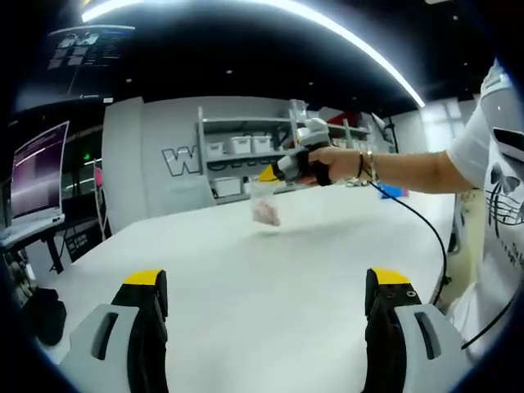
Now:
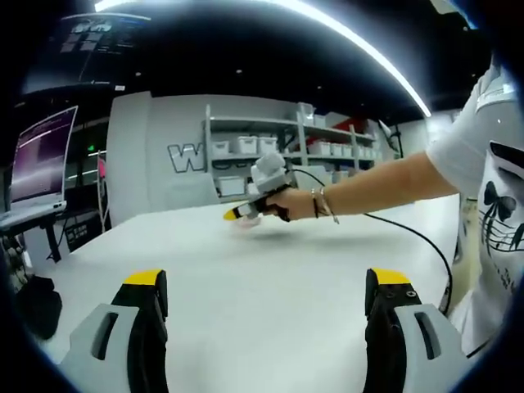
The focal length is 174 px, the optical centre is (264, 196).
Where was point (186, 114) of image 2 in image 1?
[179, 117]
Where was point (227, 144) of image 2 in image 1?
[221, 145]
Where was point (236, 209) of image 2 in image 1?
moved
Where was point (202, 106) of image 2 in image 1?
[194, 108]
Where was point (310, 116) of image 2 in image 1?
[303, 113]
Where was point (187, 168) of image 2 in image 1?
[182, 171]
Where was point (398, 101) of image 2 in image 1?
[390, 93]
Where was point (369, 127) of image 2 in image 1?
[363, 120]
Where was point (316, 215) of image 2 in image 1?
moved
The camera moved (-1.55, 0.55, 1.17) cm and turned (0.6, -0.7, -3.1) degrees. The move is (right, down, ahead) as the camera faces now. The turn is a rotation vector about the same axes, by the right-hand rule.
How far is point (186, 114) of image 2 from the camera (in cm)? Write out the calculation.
In image 1: (179, 117)
Lens distortion: too large to triangulate
Depth by eye ≈ 260.2 cm
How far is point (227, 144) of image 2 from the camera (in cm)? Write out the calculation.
In image 1: (221, 145)
Lens distortion: small
With the camera's turn undone = (221, 145) rotated by (-0.6, 0.7, 3.1) degrees = (226, 145)
Disparity in x = 226 − 227 = -1 px, too small to triangulate
Depth by eye ≈ 244.0 cm
